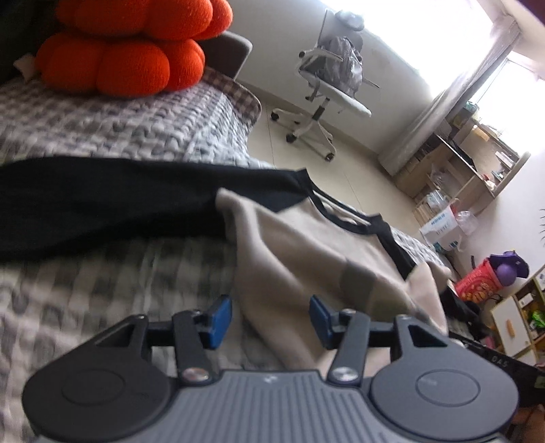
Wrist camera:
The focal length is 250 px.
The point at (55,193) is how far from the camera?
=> 16.2cm
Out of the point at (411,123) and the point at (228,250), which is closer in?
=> the point at (228,250)
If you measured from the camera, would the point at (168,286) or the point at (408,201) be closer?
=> the point at (168,286)
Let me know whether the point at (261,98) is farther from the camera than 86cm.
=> yep
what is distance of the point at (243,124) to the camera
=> 59.1cm
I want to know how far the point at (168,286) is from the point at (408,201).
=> 242.3cm
